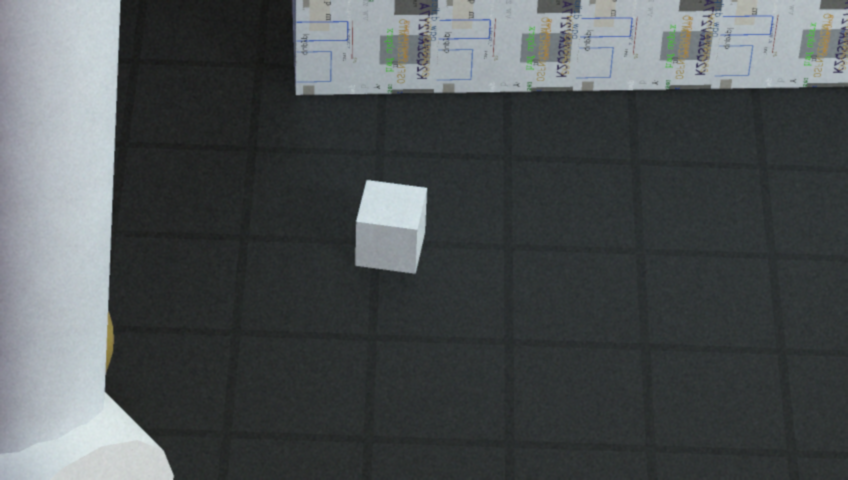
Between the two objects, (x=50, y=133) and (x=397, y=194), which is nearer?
(x=50, y=133)

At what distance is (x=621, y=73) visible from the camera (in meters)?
1.197

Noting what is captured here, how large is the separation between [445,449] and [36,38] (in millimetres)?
341

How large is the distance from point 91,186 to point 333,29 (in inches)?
14.81

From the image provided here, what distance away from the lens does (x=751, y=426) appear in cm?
106.9

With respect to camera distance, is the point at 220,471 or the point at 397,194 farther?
the point at 397,194

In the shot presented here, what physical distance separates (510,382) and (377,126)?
5.99 inches

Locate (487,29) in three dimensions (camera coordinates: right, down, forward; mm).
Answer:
(26, -86, 1176)

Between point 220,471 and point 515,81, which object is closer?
point 220,471

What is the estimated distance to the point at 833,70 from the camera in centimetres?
120.3

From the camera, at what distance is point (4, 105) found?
776 millimetres

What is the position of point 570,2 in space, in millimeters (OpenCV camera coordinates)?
(60, -97, 1169)

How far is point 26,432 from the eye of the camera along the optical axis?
0.857 meters

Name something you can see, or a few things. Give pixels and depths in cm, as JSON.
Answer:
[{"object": "block", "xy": [390, 226], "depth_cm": 110.6}]

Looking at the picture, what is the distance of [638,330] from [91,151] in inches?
14.08

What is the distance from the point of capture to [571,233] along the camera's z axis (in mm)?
1141

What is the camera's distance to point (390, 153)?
3.844 ft

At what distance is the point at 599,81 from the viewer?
1199 mm
